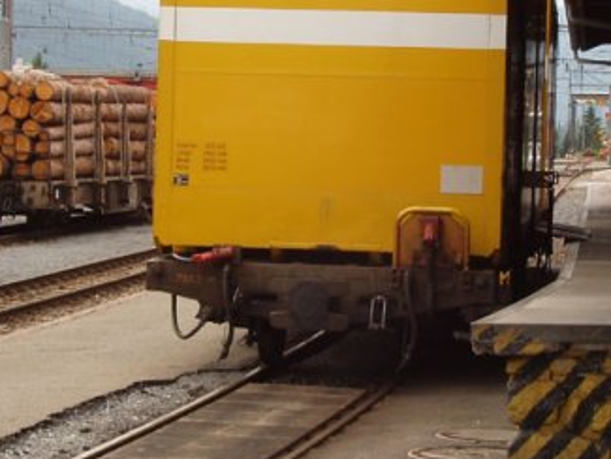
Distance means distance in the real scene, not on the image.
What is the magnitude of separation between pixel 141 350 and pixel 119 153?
17.9 metres

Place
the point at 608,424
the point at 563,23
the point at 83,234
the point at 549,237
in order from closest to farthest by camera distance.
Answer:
1. the point at 608,424
2. the point at 549,237
3. the point at 83,234
4. the point at 563,23

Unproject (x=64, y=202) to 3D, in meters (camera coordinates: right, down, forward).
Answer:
(-3.87, -0.44, 28.49)

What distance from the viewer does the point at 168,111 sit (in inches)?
470

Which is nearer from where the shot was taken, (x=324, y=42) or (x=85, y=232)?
(x=324, y=42)

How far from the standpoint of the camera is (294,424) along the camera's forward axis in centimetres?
1070

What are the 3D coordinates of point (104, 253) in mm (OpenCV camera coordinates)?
(-2849, 328, 25109)

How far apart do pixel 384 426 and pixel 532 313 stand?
1.91m

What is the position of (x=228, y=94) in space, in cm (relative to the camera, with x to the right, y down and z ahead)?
(-52, -91, 1188)

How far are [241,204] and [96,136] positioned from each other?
1877 cm

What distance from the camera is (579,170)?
6716 centimetres

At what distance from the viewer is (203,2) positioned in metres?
11.8

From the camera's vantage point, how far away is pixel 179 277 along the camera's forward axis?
39.1ft

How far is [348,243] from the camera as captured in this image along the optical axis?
1189 cm

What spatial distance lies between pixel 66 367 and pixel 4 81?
15653mm

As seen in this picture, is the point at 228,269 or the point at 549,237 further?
the point at 549,237

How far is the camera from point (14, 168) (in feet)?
91.1

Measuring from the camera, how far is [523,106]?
513 inches

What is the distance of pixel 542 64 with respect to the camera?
14.5 m

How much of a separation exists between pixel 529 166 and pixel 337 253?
2.50 meters

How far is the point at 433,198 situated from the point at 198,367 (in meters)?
2.54

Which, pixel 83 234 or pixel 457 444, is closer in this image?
pixel 457 444

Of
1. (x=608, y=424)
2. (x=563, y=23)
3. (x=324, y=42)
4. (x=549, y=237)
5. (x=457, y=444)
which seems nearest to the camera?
(x=608, y=424)
